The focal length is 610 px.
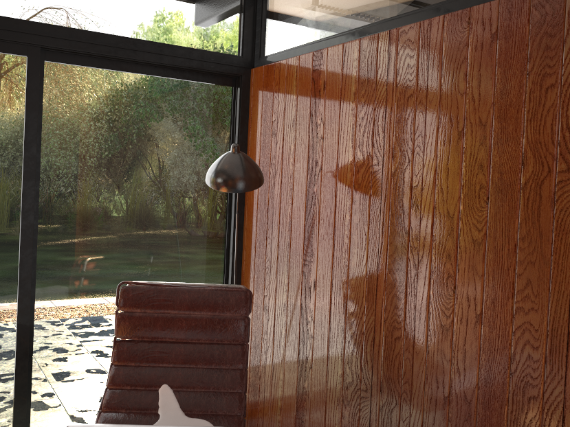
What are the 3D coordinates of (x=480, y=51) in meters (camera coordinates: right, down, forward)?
(0.64, -0.53, 1.96)

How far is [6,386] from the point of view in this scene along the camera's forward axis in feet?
9.34

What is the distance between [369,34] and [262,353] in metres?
1.69

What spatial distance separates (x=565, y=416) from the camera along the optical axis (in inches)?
66.6

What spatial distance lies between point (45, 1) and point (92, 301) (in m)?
1.44

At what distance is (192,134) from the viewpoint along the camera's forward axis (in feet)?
10.7

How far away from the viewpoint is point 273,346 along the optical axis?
10.1 ft

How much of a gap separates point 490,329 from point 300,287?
3.68 feet

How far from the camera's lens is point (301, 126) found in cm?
289

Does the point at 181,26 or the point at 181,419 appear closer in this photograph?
the point at 181,419

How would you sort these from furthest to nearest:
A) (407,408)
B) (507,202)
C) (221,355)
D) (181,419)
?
(221,355) → (181,419) → (407,408) → (507,202)

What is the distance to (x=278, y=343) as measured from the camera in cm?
305

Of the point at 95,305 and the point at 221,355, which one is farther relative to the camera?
the point at 95,305

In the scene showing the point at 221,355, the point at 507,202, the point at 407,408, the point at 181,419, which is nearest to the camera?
the point at 507,202

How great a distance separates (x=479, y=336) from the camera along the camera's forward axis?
1.95 metres

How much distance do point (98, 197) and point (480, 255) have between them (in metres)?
1.90

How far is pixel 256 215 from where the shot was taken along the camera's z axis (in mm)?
3266

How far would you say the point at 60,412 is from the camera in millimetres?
3021

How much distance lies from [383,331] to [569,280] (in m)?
0.84

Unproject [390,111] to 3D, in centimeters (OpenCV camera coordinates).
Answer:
(41, -39, 233)

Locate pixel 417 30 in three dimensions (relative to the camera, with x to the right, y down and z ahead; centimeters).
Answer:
(49, -67, 221)

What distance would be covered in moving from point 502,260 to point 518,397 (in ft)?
1.34

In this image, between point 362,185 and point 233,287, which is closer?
point 362,185
